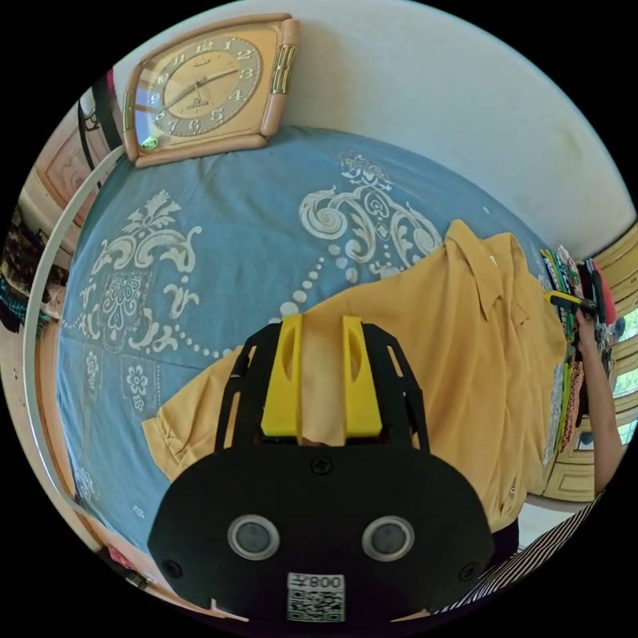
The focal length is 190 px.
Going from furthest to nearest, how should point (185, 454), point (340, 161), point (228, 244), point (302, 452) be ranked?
point (340, 161)
point (228, 244)
point (185, 454)
point (302, 452)

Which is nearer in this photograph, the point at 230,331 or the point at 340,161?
the point at 230,331

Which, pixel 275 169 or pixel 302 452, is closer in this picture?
pixel 302 452

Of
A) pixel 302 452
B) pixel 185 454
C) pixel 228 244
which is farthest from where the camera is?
pixel 228 244

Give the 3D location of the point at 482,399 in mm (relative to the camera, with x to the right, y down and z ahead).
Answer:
(259, 121, 221)

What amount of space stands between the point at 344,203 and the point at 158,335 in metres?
0.33

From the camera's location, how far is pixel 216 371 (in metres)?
0.18

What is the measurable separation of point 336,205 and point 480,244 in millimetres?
274

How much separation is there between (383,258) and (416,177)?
0.954 feet

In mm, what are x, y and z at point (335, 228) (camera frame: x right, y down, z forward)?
(20, -141, 251)

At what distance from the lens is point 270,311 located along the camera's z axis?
0.21 metres

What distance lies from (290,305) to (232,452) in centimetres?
18.1

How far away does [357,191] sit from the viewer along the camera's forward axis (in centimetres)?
27.9

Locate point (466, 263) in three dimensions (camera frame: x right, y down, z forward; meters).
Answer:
(0.252, -0.108, 0.257)

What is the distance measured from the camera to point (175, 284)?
0.649 feet

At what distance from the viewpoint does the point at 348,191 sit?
27.5 centimetres

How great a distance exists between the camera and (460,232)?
0.26 meters

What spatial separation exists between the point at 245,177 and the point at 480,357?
50.5 cm

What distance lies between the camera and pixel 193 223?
21.9 cm

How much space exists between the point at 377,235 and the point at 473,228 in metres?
0.30

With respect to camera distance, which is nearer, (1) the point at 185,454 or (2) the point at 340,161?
(1) the point at 185,454

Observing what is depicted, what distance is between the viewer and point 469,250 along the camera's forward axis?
25.4 centimetres

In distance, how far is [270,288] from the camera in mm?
218
